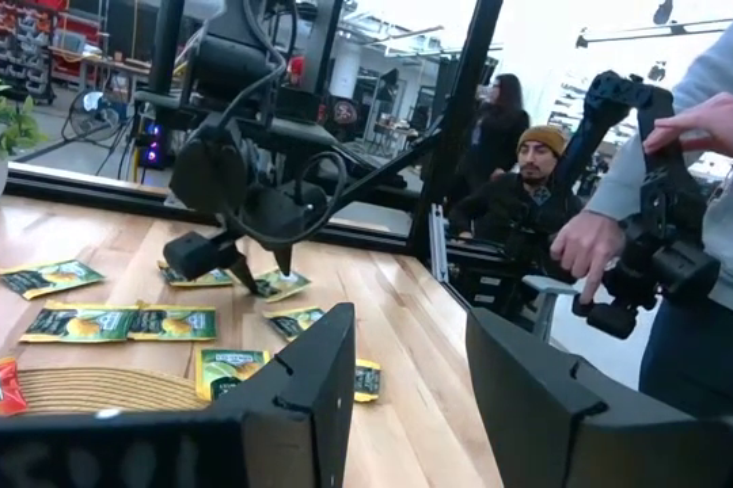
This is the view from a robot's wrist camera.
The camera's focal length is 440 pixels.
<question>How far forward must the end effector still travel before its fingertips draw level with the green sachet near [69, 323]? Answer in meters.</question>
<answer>0.249 meters</answer>
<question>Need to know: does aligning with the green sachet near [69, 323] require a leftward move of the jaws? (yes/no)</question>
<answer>yes</answer>
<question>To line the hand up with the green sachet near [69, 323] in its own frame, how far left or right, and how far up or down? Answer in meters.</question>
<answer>left by 0.288 meters; down by 0.142 meters</answer>
